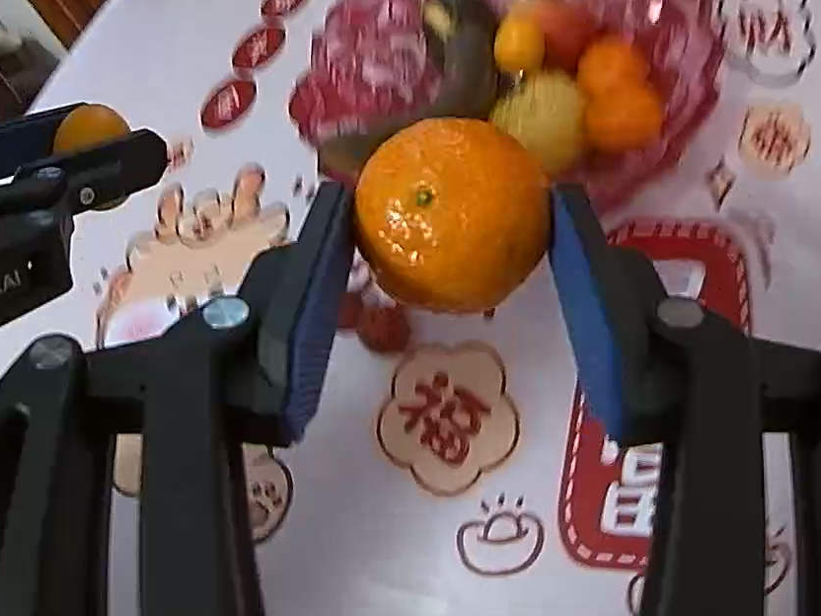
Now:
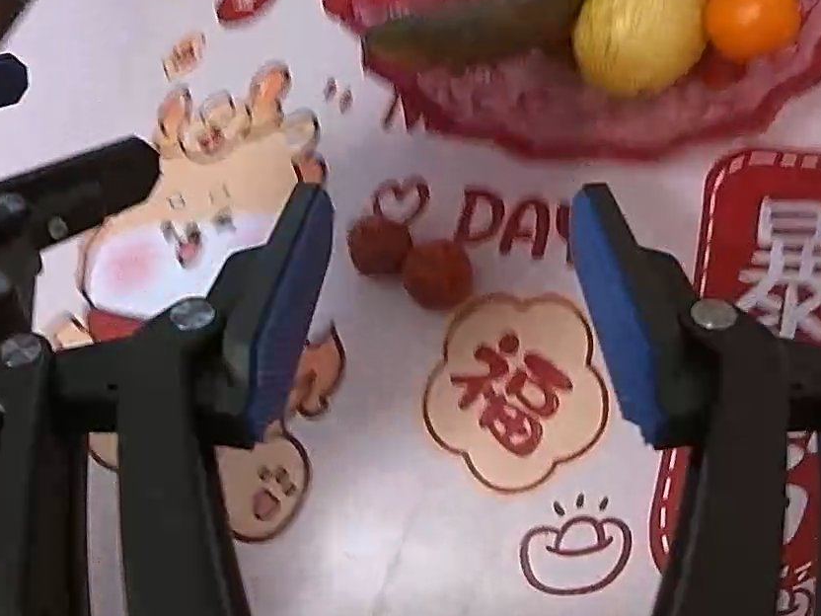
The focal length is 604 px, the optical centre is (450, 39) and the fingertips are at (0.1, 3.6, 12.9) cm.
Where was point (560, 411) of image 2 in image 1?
[482, 430]
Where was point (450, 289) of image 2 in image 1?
[393, 342]
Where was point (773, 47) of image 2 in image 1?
[641, 143]
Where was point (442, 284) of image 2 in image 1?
[386, 338]
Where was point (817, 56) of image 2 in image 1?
[670, 151]
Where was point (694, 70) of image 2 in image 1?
[579, 163]
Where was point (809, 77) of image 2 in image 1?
[665, 168]
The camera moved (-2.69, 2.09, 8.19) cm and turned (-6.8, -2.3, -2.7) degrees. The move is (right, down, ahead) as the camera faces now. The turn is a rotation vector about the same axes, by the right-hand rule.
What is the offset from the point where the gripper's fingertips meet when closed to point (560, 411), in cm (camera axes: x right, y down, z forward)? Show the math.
Match in image 1: (482, 430)
Lens distortion: too large to triangulate
Depth by eye ~ 21.8 cm
Right of the camera ~ 4.7 cm
Down from the camera ~ 15.7 cm
Offset = (right, down, depth) - fingertips = (4.7, 15.7, 21.8) - (0.1, 3.6, 12.9) = (4.6, 12.1, 8.9) cm
Between the fingers? no
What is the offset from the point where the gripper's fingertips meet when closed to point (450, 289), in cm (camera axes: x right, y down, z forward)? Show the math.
Match in image 1: (393, 342)
Lens distortion: too large to triangulate
Depth by eye ~ 24.6 cm
Right of the camera ~ 0.0 cm
Down from the camera ~ 10.8 cm
Offset = (right, down, depth) - fingertips = (0.0, 10.8, 24.6) - (0.1, 3.6, 12.9) = (-0.1, 7.2, 11.7) cm
Between the fingers? no
